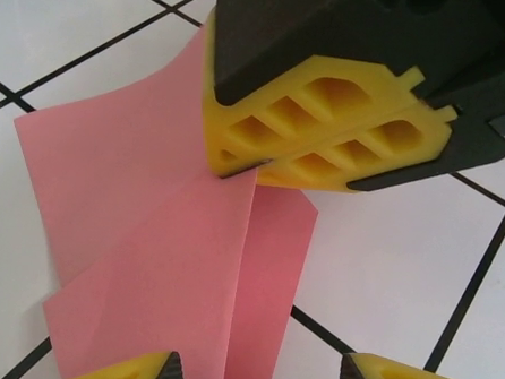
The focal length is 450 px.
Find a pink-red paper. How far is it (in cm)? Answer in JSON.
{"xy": [139, 190], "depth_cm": 17.6}
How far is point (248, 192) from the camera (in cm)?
11.5
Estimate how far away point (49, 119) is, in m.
0.192
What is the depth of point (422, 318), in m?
0.158
